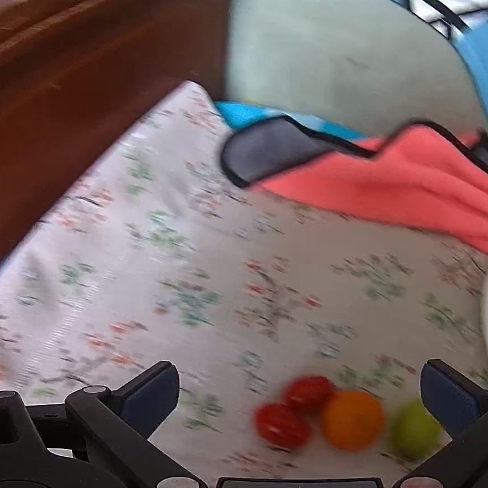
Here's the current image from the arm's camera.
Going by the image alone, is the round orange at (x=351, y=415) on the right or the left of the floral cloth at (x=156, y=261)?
right
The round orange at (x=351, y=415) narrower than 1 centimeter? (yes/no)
No
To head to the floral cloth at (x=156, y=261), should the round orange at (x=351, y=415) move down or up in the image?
up
